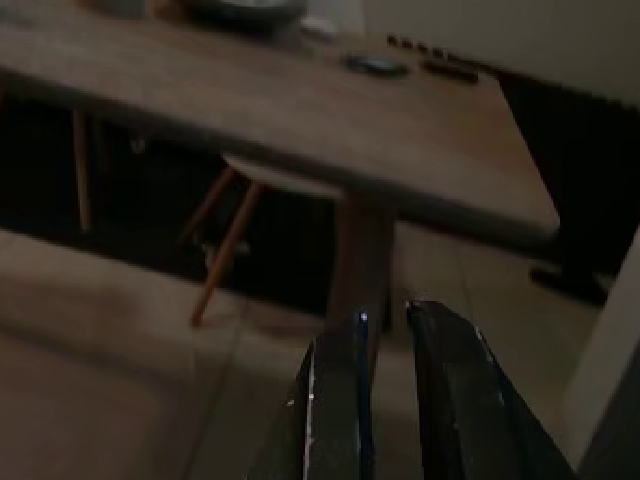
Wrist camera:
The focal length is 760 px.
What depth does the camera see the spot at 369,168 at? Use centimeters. About 61.3cm.
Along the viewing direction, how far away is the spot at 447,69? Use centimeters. About 106.0cm.
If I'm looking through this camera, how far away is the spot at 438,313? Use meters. About 0.103m.
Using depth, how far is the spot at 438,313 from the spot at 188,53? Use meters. About 0.729m.
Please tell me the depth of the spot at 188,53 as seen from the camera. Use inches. About 30.8in.
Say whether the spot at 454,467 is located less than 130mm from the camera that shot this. Yes.
